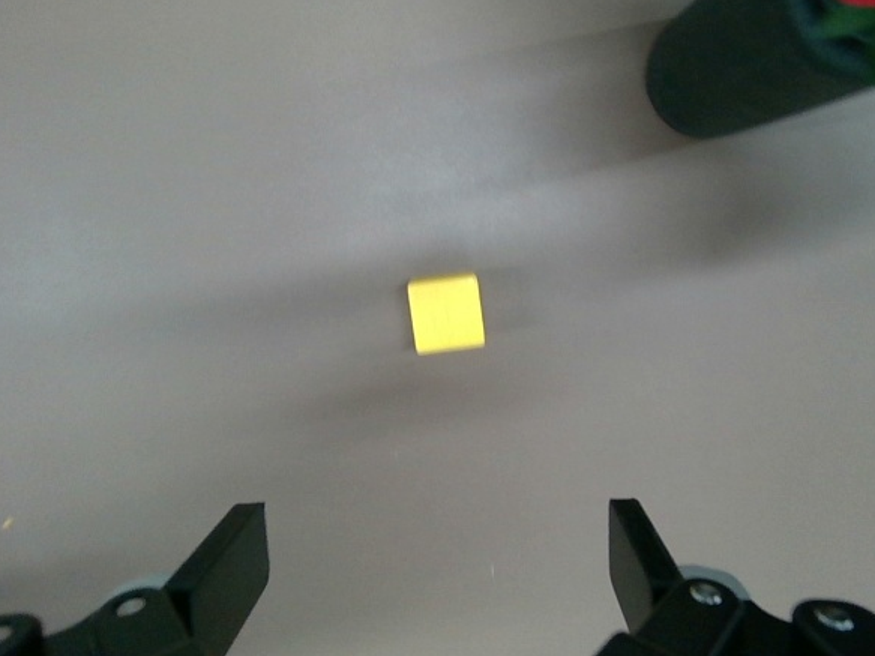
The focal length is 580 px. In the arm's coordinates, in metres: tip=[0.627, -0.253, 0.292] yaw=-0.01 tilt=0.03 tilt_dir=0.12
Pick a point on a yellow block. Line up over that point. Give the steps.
Yellow block: at (445, 303)
Going straight down, the gripper lands at: (445, 344)
Offset right in the picture ~ 0.001 m
Offset up in the picture ~ 0.029 m
Picture right, in the arm's axes = (cos(yaw), sin(yaw)) = (cos(-0.01), sin(-0.01)) = (1.000, -0.010)
Picture up, in the arm's axes = (-sin(yaw), cos(yaw)) = (0.010, 1.000)
Move = offset right * picture right + offset up * picture up = 0.001 * (1.000, -0.010) + 0.029 * (0.010, 1.000) = (0.001, 0.029) m
New position = tip + move = (0.627, -0.253) + (0.001, 0.029) = (0.628, -0.224) m
Distance to move = sqrt(0.001**2 + 0.029**2) = 0.029 m
Lined up before moving (within 0.02 m)? 0.029 >= 0.02, so no
